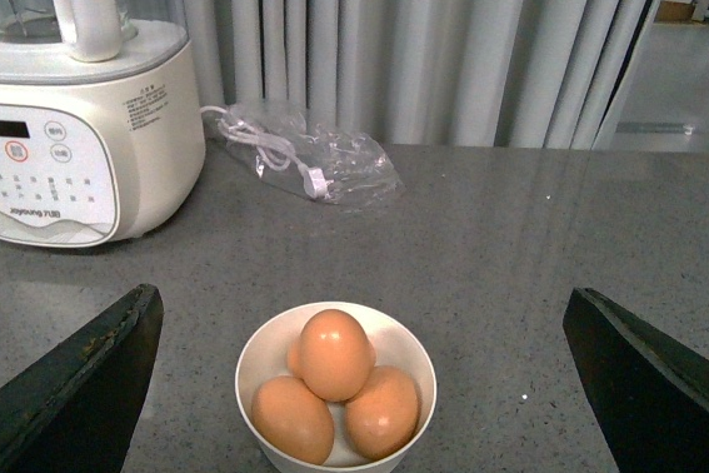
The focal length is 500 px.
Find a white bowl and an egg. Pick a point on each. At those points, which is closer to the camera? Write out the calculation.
White bowl: pixel (395, 330), depth ≈ 32.7 cm
Egg: pixel (335, 352), depth ≈ 27.5 cm
Compare the depths: 27.5 < 32.7
Closer to the camera: egg
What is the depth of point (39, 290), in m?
0.415
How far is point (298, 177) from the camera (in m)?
0.566
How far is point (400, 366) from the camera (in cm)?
31.9
